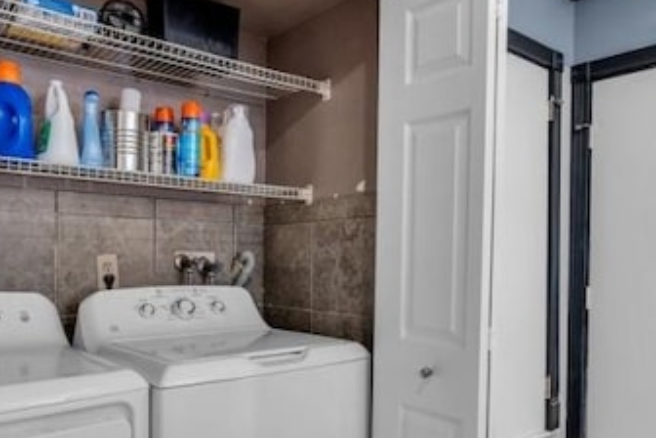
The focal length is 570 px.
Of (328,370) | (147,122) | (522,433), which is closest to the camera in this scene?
(328,370)

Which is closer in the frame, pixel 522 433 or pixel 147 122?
pixel 147 122

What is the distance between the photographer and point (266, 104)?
7.61 ft

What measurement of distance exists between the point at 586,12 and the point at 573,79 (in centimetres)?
33

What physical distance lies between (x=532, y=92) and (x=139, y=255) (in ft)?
6.43

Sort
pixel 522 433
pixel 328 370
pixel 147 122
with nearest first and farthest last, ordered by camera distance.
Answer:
pixel 328 370 → pixel 147 122 → pixel 522 433

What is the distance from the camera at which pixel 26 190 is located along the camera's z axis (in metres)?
1.76

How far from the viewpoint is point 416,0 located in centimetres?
167

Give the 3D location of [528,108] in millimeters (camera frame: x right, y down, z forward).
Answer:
(957, -518, 2752)

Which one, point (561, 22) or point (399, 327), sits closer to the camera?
point (399, 327)

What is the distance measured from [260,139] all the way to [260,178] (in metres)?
0.16

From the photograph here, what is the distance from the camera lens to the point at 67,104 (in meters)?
1.67

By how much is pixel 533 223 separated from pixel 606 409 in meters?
0.98

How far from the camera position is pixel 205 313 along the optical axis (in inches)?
75.3

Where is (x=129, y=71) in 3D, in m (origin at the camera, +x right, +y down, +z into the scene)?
(-0.66, -0.48, 1.95)

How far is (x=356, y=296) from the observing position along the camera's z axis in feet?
6.15

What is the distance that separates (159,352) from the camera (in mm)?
1447

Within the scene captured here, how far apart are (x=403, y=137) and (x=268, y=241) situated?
0.81 metres

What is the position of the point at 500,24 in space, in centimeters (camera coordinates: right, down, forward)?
(45, -49, 150)

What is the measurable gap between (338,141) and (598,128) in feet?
5.12

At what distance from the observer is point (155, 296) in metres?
1.80

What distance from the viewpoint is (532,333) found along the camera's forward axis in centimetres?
268

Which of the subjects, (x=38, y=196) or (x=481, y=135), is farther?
(x=38, y=196)
